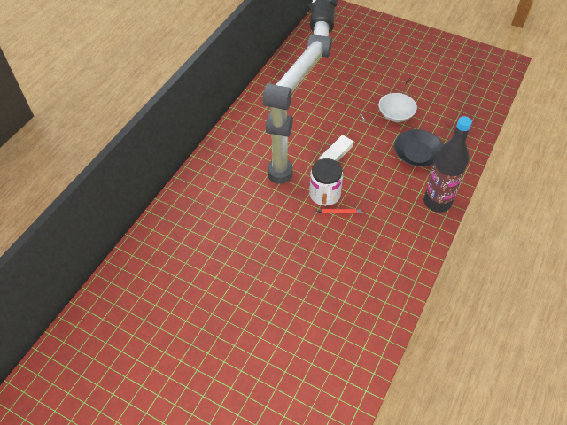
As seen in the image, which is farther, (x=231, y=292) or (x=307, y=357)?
(x=231, y=292)

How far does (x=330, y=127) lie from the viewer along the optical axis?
1.749m

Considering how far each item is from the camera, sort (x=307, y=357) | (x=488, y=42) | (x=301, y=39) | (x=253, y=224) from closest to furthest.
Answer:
(x=307, y=357)
(x=253, y=224)
(x=301, y=39)
(x=488, y=42)

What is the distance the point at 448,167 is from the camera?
1.422m

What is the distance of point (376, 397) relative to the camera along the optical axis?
1.275 meters

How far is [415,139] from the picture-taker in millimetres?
1708

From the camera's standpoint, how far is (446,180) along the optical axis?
4.784 ft

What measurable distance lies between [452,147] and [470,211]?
1.252m

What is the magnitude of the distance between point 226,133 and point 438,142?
612 millimetres

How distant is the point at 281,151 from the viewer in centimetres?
153.4

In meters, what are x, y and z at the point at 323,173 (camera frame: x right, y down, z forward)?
(0.103, -0.101, 1.508)

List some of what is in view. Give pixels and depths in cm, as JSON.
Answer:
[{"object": "marker", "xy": [339, 211], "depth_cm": 155.5}, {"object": "bottle", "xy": [448, 169], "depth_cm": 142.6}]

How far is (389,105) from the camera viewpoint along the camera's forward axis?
1788mm

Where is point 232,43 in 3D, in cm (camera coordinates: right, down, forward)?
(-14.5, -48.2, 168.7)

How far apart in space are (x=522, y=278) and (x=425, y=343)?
50.7 centimetres

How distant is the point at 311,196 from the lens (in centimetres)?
157.7

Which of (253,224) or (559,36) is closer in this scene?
(253,224)

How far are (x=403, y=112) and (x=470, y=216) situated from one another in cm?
94.8
